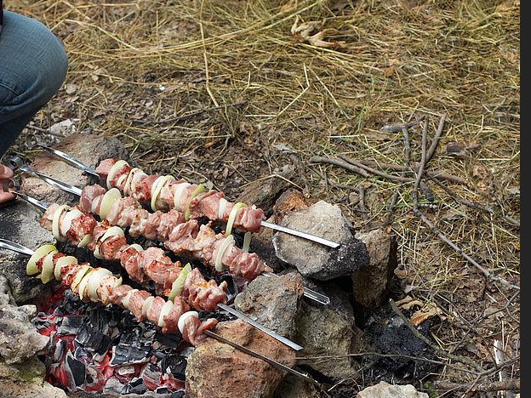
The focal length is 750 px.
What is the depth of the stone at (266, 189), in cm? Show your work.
Opposite edges: (289, 164), (257, 207)
Actual span ≈ 20.5 cm
Apparent span = sqrt((289 - 257)^2 + (207 - 164)^2) = 54 px
Distance from the camera = focal length * actual span / apparent span = 750 * 20.5 / 54 = 284.7 cm
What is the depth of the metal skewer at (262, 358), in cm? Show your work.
Opposite edges: (205, 333), (316, 383)
Actual span ≈ 37.0 cm
Apparent span = sqrt((316 - 205)^2 + (383 - 333)^2) = 122 px
Distance from the camera = focal length * actual span / apparent span = 750 * 37.0 / 122 = 227.5 cm
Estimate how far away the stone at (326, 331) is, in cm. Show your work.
Opposite edges: (330, 283), (330, 380)
Actual span ≈ 33.1 cm
Apparent span = 380 - 283 = 97 px
Distance from the camera = focal length * actual span / apparent span = 750 * 33.1 / 97 = 255.9 cm
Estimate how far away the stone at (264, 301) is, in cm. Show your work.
Opposite edges: (234, 304), (300, 304)
Actual span ≈ 21.1 cm
Apparent span = 300 - 234 = 66 px
Distance from the camera = focal length * actual span / apparent span = 750 * 21.1 / 66 = 239.8 cm
